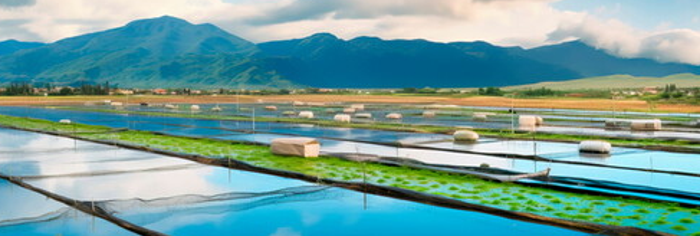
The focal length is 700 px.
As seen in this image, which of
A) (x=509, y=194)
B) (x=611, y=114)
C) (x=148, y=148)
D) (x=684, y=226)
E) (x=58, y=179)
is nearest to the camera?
(x=684, y=226)

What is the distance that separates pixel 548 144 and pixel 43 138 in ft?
72.9

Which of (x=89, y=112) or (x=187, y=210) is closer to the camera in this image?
(x=187, y=210)

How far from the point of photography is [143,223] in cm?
1188

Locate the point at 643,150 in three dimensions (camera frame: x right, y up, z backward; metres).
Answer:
(10.93, -1.20, -25.55)

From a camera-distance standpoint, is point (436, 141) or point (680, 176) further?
point (436, 141)

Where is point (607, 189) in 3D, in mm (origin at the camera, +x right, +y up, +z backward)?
(5723, -1581, -15259)

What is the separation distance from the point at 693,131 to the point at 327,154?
2232 cm

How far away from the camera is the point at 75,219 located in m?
12.3

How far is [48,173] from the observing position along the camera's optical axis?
1923cm

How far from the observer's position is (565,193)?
1473 cm

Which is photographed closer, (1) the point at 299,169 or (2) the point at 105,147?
(1) the point at 299,169

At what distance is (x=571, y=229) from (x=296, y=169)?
9783 millimetres

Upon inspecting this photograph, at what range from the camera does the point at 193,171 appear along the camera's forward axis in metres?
19.6

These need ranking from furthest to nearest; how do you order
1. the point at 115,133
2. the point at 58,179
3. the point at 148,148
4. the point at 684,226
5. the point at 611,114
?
the point at 611,114 > the point at 115,133 > the point at 148,148 > the point at 58,179 > the point at 684,226

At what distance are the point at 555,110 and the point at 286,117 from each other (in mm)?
31784

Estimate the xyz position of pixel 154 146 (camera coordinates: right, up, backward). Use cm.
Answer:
(-761, -110, -2746)

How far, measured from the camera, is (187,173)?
19.3 meters

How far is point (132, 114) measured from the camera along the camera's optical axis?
202ft

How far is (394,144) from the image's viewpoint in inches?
1104

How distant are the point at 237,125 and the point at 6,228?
103 feet

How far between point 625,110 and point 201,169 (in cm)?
5812

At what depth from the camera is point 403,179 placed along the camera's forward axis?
17.3m
